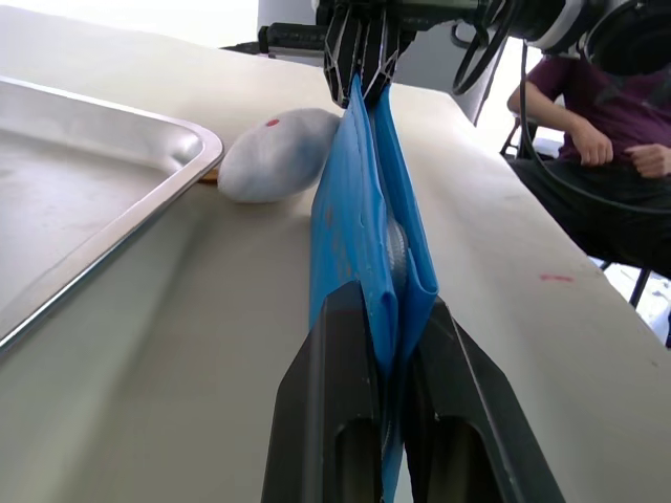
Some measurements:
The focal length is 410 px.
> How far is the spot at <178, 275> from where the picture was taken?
About 18.5 centimeters.
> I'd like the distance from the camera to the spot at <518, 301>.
About 20.8 centimeters.
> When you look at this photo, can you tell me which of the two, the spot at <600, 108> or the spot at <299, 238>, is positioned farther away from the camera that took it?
The spot at <600, 108>.
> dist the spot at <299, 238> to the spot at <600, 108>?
About 117.2 centimeters.
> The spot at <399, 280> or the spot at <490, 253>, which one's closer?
The spot at <399, 280>.
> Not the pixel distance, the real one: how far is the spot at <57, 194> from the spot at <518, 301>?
About 25.2 centimeters.
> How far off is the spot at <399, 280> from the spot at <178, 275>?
About 13.8 centimeters.
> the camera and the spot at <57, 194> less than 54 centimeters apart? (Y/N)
Y.
